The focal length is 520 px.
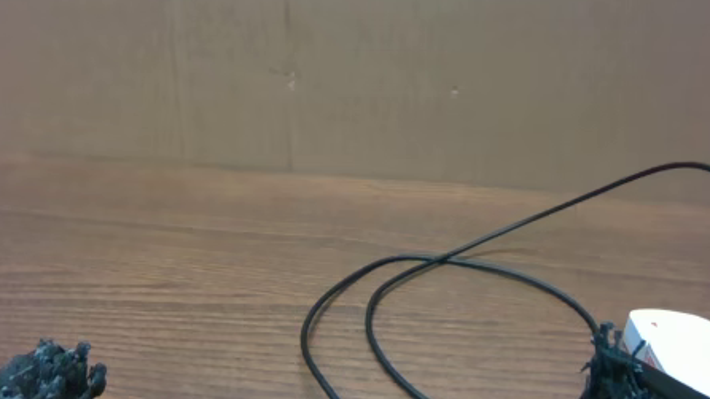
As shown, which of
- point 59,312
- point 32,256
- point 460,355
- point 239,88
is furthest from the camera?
point 239,88

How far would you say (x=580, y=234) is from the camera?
0.528m

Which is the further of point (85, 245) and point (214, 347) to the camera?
point (85, 245)

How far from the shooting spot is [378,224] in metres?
0.538

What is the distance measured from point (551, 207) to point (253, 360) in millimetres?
378

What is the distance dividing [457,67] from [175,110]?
35.6 cm

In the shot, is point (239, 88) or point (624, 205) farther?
point (239, 88)

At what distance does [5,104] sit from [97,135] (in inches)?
5.55

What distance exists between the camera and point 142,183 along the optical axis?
2.057ft

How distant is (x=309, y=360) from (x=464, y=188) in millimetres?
334

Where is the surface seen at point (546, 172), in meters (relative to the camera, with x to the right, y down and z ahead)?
(0.226, -0.032, 0.615)

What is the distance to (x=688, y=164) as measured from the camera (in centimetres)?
54.3

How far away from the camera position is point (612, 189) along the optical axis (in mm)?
609

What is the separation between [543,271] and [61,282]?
42.4 cm

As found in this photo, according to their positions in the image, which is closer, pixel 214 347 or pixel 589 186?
pixel 214 347

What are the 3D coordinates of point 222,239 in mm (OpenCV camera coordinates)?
(-131, 39, 508)

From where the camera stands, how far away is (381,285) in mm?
445

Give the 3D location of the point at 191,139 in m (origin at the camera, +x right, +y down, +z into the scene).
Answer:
(-0.214, -0.079, 0.668)

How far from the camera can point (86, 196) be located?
593mm

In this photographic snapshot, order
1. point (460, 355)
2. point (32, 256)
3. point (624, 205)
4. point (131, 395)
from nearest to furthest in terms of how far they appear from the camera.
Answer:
point (131, 395) → point (460, 355) → point (32, 256) → point (624, 205)

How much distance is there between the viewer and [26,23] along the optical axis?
63.9 centimetres

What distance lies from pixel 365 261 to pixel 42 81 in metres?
0.515

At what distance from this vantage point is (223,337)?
382 millimetres
